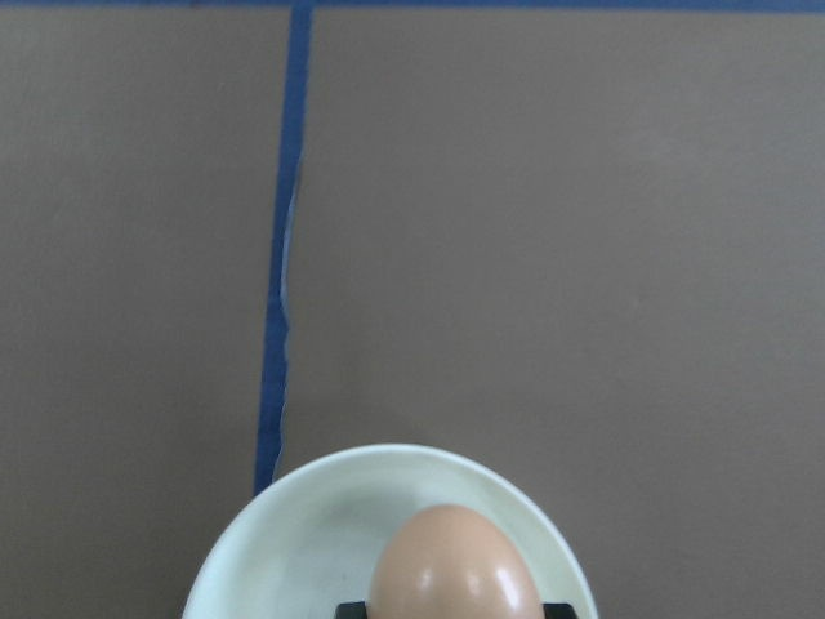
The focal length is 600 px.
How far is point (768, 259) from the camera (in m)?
0.242
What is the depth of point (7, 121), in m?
0.254
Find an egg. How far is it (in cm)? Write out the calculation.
Location: (447, 566)
Edges: (378, 561), (524, 561)
Size in pixels = 524 - 378 = 146 px
Real size ~ 3.9 cm
Depth = focal length * real size / size in pixels = 600 * 3.9 / 146 = 16.0 cm
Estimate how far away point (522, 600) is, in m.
0.149
